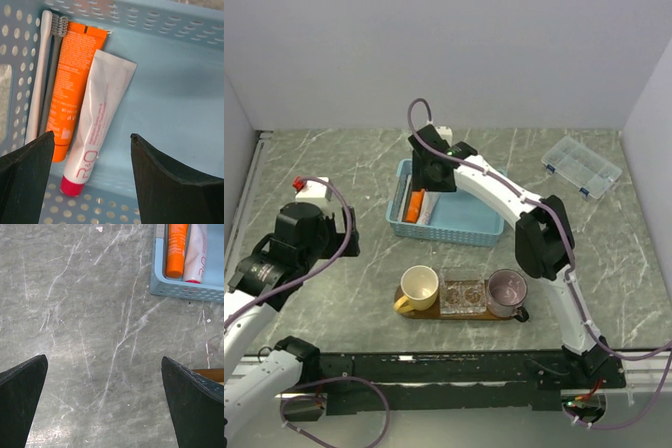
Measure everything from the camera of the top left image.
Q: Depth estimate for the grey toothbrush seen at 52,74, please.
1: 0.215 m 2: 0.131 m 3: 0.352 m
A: 1
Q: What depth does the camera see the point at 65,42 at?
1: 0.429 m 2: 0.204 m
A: 2
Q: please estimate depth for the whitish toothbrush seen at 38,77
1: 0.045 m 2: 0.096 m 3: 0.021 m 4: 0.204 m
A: 4
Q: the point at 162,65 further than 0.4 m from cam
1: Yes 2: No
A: 2
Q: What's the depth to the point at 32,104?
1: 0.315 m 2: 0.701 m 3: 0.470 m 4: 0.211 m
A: 4
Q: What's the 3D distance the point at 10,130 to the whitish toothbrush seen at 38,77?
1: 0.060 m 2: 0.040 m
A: 1
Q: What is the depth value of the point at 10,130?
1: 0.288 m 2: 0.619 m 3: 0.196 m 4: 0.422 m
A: 3
